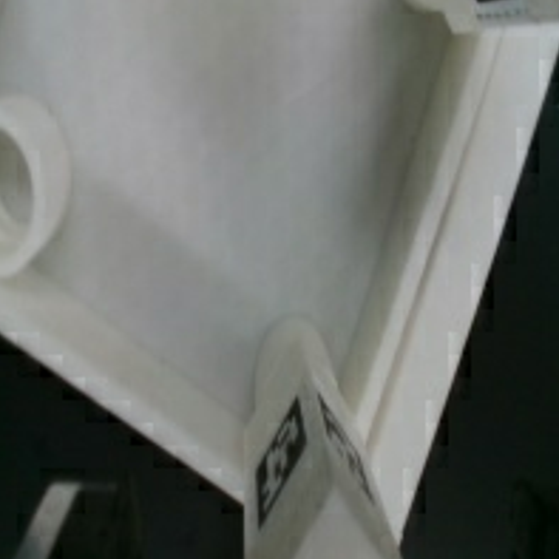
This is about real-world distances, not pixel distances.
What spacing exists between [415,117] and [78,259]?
0.141 meters

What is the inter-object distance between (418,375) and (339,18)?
0.085m

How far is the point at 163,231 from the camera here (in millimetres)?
183

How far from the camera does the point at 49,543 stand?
2.80 inches

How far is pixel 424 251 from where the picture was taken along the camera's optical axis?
0.166 metres

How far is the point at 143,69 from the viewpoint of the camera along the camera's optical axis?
17.4 cm

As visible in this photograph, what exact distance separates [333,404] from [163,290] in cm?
7.8

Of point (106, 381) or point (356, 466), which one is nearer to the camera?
point (356, 466)

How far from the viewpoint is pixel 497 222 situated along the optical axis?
6.50 inches

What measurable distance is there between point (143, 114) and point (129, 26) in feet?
0.061

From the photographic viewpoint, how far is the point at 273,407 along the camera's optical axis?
0.528 ft

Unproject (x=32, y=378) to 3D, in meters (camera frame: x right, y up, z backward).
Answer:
(-0.101, -0.023, -0.188)

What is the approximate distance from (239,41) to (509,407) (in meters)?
0.154

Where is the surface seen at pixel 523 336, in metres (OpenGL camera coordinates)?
(0.112, -0.015, -0.204)

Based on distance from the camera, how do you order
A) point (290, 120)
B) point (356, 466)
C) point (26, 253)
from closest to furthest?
1. point (356, 466)
2. point (26, 253)
3. point (290, 120)

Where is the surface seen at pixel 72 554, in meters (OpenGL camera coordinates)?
(-0.033, -0.024, -0.072)

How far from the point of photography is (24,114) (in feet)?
0.517

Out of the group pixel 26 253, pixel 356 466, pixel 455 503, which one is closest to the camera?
pixel 356 466

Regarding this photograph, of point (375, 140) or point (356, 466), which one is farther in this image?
point (375, 140)

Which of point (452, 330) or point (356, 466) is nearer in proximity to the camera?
point (356, 466)

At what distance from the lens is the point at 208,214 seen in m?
0.184

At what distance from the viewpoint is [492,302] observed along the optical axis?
200 mm

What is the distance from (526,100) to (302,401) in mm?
102
